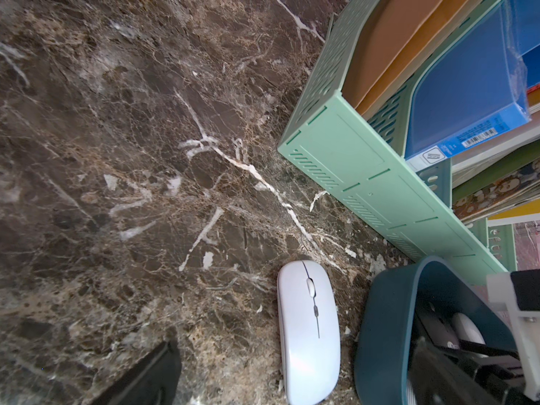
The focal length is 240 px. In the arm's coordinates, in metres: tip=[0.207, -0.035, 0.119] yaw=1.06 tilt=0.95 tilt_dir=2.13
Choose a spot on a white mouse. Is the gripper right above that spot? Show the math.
White mouse: pixel (307, 315)
Spot straight below the gripper: (212, 330)
Gap right in the image ≈ 0.069 m
Gap up in the image ≈ 0.009 m
Image right, in the arm's axes = (cos(yaw), sin(yaw)) = (cos(1.06), sin(1.06)) = (0.489, 0.872)
Image up, in the arm's axes = (-sin(yaw), cos(yaw)) = (-0.872, 0.489)
Move = gap right × image right + gap up × image up = 0.069 × (0.489, 0.872) + 0.009 × (-0.872, 0.489) = (0.026, 0.065) m
Goal = tip + move = (0.207, -0.035) + (0.026, 0.065) = (0.233, 0.030) m
Distance to move = √(0.026² + 0.065²) = 0.070 m
Lined up (within 0.02 m)? 0.070 ≥ 0.02, so no
